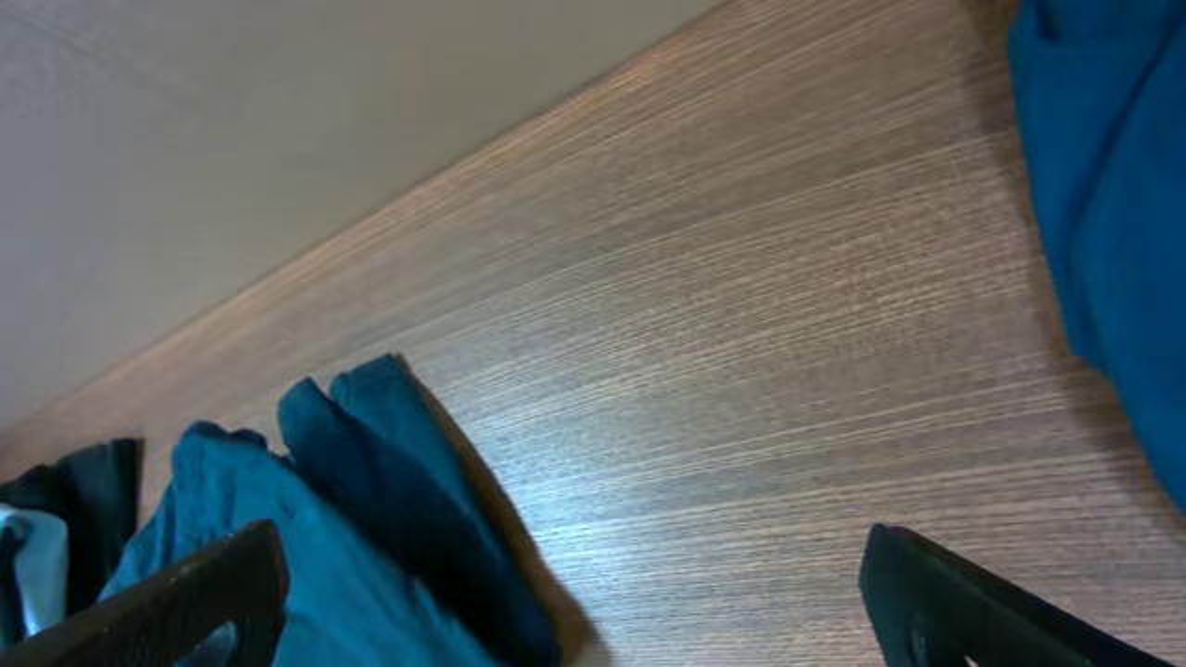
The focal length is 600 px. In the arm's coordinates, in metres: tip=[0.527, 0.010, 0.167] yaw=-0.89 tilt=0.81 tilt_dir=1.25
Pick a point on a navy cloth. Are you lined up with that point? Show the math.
Navy cloth: pixel (1097, 49)
Going straight down, the gripper lands at: (799, 503)
Error right in the image: about 0.111 m
Error up in the image: about 0.150 m
Image right, in the arm's axes = (cos(yaw), sin(yaw)) = (cos(-0.89), sin(-0.89)) = (0.629, -0.777)
Image up, in the arm's axes = (-sin(yaw), cos(yaw)) = (0.777, 0.629)
Move = error right * image right + error up * image up = 0.111 * (0.629, -0.777) + 0.150 * (0.777, 0.629) = (0.186, 0.008) m
New position = tip + move = (0.527, 0.010) + (0.186, 0.008) = (0.713, 0.018) m
Distance to move = sqrt(0.186^2 + 0.008^2) = 0.186 m
Lined up (within 0.02 m)? 0.186 >= 0.02, so no
